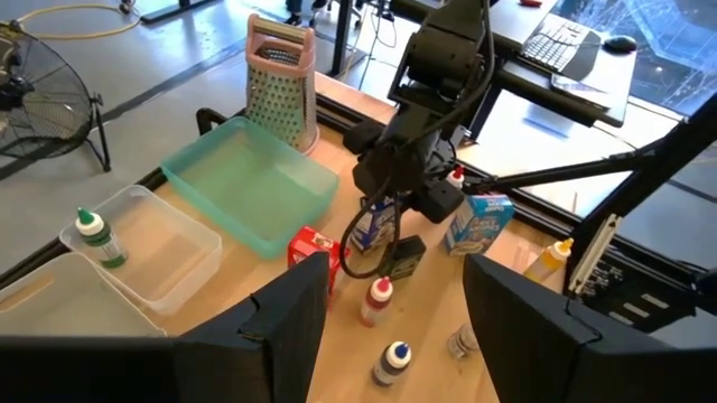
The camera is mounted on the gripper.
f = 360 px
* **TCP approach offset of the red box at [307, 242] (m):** 0.33
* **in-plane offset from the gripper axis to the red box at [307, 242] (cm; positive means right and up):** [-8, -15]
